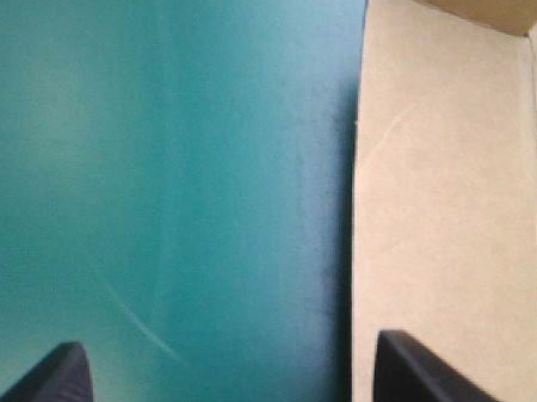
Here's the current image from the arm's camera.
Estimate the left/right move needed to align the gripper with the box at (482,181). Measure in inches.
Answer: right: 4.9
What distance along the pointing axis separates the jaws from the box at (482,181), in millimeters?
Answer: 174
